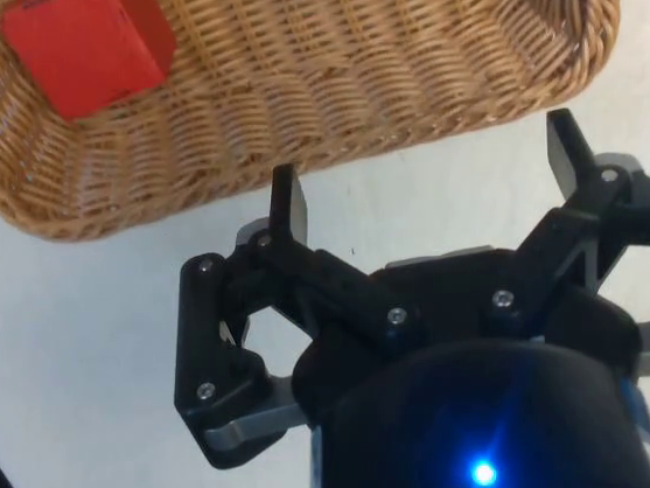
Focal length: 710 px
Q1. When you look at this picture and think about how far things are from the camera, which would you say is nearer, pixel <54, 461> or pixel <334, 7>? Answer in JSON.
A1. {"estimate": "pixel <334, 7>"}

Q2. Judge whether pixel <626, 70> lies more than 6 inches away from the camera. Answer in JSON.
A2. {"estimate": true}

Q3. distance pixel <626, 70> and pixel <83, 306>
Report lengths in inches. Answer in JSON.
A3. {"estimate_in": 13.6}

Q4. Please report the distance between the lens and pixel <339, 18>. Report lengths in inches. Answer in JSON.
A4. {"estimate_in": 13.4}

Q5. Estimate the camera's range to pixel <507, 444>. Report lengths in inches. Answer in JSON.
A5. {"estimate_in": 4.1}

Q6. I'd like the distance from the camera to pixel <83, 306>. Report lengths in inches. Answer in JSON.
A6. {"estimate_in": 17.8}

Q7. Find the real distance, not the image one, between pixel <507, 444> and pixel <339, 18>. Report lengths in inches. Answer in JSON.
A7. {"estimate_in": 10.8}

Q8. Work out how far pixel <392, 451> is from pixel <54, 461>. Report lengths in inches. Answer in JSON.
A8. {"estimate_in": 19.6}

